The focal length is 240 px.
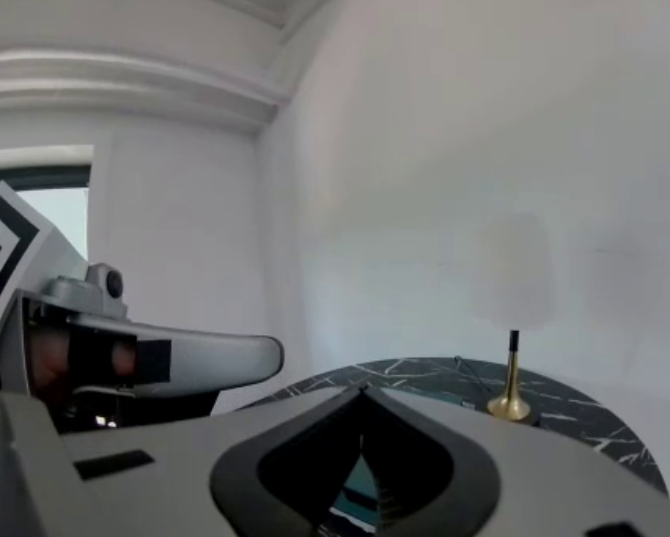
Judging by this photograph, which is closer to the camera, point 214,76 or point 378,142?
point 378,142

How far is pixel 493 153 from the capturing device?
0.51 metres

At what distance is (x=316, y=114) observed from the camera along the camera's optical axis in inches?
41.65

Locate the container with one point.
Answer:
[354, 495]

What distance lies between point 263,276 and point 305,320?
53.9cm

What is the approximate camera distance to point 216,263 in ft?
4.69

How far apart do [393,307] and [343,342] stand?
0.34 m

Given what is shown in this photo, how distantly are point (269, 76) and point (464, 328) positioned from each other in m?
2.00

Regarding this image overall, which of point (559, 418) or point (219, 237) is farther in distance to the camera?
point (219, 237)

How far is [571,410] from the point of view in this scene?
0.917 ft

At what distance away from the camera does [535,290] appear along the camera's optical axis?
26.7 cm

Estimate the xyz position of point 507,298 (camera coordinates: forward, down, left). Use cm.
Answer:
(29.2, 4.4, -25.1)

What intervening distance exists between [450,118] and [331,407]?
78.3cm

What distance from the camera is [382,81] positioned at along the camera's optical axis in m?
0.75

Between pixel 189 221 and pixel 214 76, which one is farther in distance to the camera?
pixel 189 221

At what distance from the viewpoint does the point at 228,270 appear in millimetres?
1475

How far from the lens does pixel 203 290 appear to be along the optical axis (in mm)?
1366

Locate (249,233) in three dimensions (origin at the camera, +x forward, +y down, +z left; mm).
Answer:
(1579, -231, 578)
